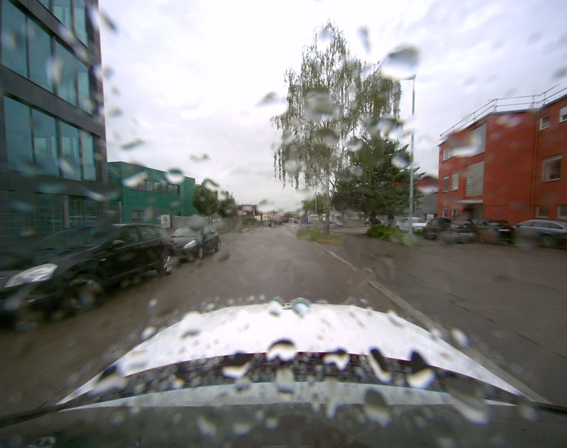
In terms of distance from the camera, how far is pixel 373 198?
52.5 feet

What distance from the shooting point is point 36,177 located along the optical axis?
32.5 feet

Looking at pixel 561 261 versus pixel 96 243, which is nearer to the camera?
pixel 96 243

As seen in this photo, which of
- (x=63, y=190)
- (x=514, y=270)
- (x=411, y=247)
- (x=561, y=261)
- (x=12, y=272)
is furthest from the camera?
(x=63, y=190)

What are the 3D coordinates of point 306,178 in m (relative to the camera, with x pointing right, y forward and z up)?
(1.72, 19.29, 4.00)

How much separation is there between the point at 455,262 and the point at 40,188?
1785 cm

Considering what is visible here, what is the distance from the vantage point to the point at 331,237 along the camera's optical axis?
1507 centimetres

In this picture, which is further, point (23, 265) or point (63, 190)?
point (63, 190)

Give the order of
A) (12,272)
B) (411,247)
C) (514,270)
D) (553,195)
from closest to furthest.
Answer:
(12,272), (514,270), (411,247), (553,195)

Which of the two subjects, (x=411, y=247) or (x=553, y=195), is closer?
(x=411, y=247)

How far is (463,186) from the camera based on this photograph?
19831 millimetres

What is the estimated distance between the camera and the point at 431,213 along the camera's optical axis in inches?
1094

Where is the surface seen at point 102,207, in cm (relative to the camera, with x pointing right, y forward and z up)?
(-1247, 1430, 99)

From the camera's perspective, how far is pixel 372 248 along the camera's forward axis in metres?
10.4

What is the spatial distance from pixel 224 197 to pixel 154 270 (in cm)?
4040

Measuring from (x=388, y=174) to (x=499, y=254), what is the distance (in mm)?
7922

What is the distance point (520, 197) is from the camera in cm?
1628

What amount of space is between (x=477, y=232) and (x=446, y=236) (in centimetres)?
150

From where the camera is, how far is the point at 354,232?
2076 centimetres

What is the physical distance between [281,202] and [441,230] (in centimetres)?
5166

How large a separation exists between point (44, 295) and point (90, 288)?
26.1 inches

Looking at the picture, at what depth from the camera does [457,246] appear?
10374 mm

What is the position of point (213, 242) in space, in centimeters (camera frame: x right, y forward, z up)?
(-356, 1019, -96)
